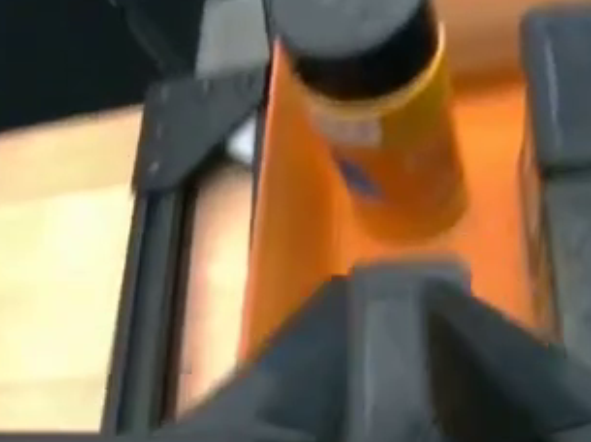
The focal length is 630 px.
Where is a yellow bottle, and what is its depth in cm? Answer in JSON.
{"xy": [361, 33], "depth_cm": 16.1}
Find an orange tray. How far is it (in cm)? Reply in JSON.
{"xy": [309, 241], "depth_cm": 22.8}
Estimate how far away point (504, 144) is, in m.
0.256
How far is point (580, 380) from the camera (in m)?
0.068
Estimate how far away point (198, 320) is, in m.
0.255
